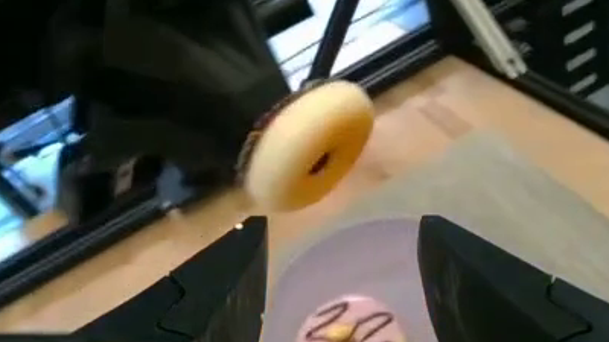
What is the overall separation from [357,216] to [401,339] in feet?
0.558

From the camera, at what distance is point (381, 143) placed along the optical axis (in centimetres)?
59.5

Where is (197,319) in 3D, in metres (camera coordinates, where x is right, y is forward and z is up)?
(-0.013, 0.062, -0.019)

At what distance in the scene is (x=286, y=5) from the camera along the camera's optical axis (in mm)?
949

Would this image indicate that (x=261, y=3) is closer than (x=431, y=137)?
No

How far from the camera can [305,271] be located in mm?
477

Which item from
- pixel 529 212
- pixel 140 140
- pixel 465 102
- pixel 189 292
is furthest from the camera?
pixel 465 102

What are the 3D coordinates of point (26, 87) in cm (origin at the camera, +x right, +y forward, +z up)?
(-9.9, 17.4, 3.0)

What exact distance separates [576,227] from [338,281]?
0.203 m

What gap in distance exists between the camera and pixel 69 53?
0.565ft

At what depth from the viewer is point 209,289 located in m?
0.071

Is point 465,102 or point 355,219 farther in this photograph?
point 465,102

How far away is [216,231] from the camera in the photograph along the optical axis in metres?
0.589

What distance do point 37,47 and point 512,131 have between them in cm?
47.0

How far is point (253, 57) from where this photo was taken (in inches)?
7.16

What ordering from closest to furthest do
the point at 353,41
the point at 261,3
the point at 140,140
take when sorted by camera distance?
the point at 140,140 < the point at 353,41 < the point at 261,3

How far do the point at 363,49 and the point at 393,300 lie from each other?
0.452 meters

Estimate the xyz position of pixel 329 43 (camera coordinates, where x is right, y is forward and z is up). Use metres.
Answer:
(0.033, 0.644, 0.169)

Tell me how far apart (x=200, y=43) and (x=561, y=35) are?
70.7cm

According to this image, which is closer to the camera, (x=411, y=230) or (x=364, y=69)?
(x=411, y=230)

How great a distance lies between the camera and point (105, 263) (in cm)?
62.5

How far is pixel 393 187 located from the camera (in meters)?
0.527

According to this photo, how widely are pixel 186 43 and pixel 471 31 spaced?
0.565 meters
